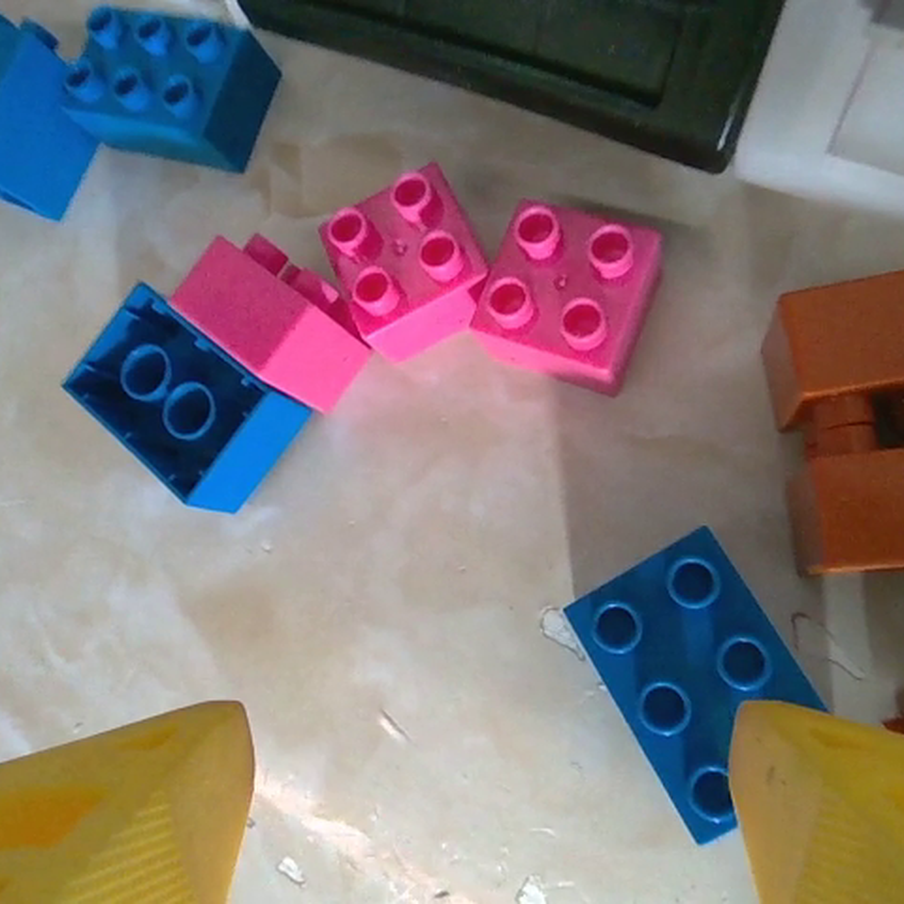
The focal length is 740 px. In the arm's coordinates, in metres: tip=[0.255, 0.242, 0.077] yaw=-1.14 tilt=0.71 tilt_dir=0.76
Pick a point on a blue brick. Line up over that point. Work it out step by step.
Blue brick: pixel (695, 678)
Where the gripper would land: (574, 691)
Error right in the picture ≈ 0.025 m
Error up in the picture ≈ 0.004 m
Picture right, in the arm's axes = (cos(yaw), sin(yaw)) = (cos(-1.14), sin(-1.14)) = (0.418, -0.909)
Picture up, in the arm's axes = (-sin(yaw), cos(yaw)) = (0.909, 0.418)
Move = error right * picture right + error up * picture up = 0.025 * (0.418, -0.909) + 0.004 * (0.909, 0.418) = (0.014, -0.021) m
Target = tip + move = (0.255, 0.242) + (0.014, -0.021) = (0.269, 0.221) m
Distance to move = sqrt(0.014^2 + (-0.021)^2) = 0.025 m
Lined up already (within 0.02 m)? 0.025 >= 0.02, so no
